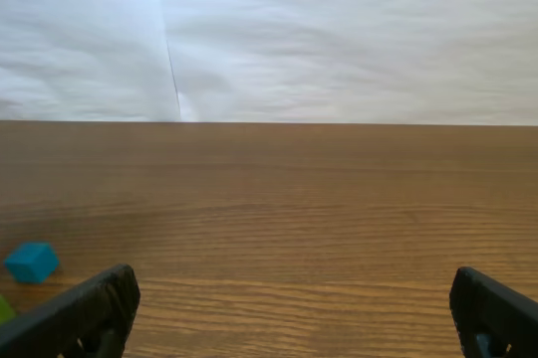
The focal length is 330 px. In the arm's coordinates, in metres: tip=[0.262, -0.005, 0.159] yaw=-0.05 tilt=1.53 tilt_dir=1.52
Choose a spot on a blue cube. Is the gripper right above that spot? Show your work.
Blue cube: pixel (31, 263)
Spot straight below the gripper: below the image
Error right in the image ~ -0.245 m
Error up in the image ~ 0.146 m
Image right, in the arm's axes = (cos(yaw), sin(yaw)) = (cos(-0.05), sin(-0.05)) = (0.999, -0.050)
Image up, in the arm's axes = (-sin(yaw), cos(yaw)) = (0.050, 0.999)
Move = error right * image right + error up * image up = -0.245 * (0.999, -0.050) + 0.146 * (0.050, 0.999) = (-0.237, 0.158) m
Goal = tip + move = (0.262, -0.005) + (-0.237, 0.158) = (0.025, 0.153) m
Distance to move = sqrt((-0.237)**2 + 0.158**2) = 0.285 m
Lined up (within 0.02 m)? 0.285 >= 0.02, so no
